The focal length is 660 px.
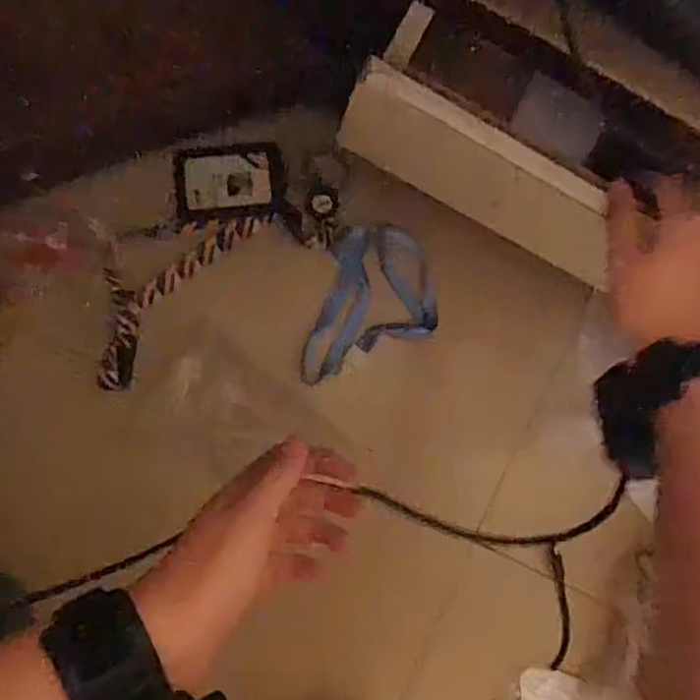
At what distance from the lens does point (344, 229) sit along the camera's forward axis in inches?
25.08

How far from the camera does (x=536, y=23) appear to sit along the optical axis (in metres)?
0.41

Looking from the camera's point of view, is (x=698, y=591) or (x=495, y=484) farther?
(x=495, y=484)

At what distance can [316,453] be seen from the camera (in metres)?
0.38

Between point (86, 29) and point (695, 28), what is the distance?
0.46 m

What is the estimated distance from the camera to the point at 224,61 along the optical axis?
606 mm

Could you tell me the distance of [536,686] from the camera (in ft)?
2.24

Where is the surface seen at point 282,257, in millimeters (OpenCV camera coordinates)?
(-65, -89, 638)

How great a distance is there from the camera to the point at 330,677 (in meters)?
0.66

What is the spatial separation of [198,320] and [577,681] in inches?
20.63

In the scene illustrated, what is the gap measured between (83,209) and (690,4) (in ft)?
1.63

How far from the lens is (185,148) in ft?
2.05

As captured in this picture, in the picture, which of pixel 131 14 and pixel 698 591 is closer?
pixel 698 591

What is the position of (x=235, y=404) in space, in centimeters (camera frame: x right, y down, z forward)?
(-10.7, 5.1, 61.9)

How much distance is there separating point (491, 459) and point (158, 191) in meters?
0.42

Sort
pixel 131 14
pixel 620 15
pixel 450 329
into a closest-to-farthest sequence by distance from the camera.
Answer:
pixel 620 15 → pixel 131 14 → pixel 450 329

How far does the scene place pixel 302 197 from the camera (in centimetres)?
63.6

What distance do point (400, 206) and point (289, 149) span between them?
0.12 meters

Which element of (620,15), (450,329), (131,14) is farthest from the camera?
(450,329)

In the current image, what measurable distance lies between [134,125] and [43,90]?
0.257 ft

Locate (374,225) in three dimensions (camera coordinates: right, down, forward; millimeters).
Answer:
(23, -120, 638)

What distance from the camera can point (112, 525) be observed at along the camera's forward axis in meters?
0.55

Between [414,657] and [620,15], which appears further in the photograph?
[414,657]
